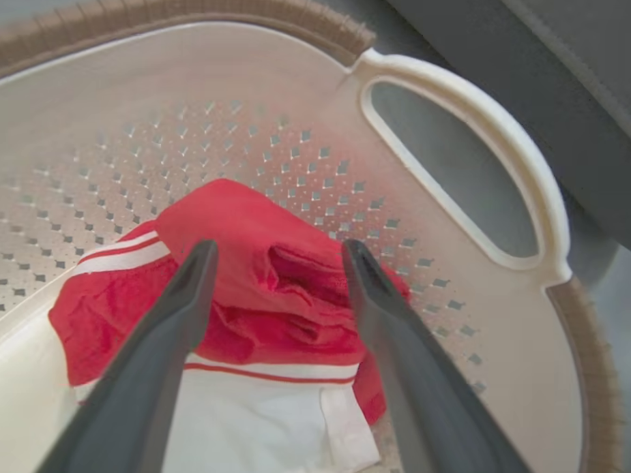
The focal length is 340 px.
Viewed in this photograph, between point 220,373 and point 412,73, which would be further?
point 220,373

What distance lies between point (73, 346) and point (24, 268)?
0.167ft

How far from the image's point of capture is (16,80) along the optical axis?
0.320ft

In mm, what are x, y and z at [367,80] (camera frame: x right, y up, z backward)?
(19, 59, -124)

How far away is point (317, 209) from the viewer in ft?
0.611

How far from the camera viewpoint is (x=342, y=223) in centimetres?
18.3

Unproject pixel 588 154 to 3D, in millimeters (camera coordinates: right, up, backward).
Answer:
(225, 68, -281)

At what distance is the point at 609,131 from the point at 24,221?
1.256 ft

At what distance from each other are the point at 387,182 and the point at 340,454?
0.141 m

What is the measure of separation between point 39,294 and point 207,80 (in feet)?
0.535

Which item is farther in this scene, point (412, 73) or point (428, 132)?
point (428, 132)

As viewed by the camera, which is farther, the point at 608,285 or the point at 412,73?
the point at 608,285

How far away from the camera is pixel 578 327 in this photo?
12.2 cm

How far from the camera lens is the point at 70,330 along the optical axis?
7.04 inches

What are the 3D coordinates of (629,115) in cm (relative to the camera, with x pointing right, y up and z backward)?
(22.3, 8.6, -23.9)

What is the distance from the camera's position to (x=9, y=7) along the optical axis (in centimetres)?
24.8

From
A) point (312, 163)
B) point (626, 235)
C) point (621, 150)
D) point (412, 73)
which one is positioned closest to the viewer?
point (412, 73)

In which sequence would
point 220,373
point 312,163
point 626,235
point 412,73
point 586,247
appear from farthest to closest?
point 586,247 → point 626,235 → point 220,373 → point 312,163 → point 412,73

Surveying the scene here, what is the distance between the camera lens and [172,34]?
0.390 ft

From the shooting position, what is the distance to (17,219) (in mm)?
141

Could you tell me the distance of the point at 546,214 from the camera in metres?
0.112

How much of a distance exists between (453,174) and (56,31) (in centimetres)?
35.2

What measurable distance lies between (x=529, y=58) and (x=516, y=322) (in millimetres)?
227
